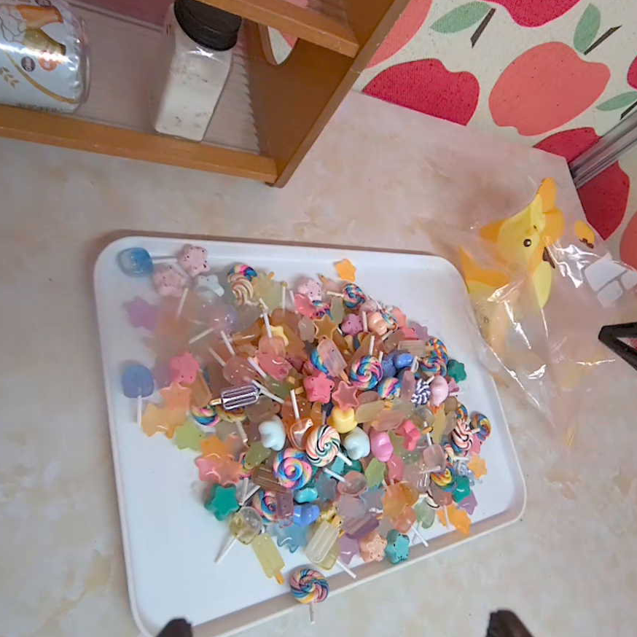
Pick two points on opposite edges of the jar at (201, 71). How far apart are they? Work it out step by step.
Real span ≈ 4.4 cm
Edge pixels: (162, 62), (226, 77)
Span in pixels = √((226 - 162)² + (77 - 62)²) = 66 px
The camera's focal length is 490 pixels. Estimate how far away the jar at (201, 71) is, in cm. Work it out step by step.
Distance = focal length · real span / span in pixels = 490 · 4.4 / 66 = 32.7 cm
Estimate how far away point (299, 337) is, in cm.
40.9
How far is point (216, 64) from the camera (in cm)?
34.1
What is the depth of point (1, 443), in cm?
29.5
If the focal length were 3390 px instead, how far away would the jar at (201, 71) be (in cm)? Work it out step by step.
Distance = focal length · real span / span in pixels = 3390 · 4.4 / 66 = 226.0 cm
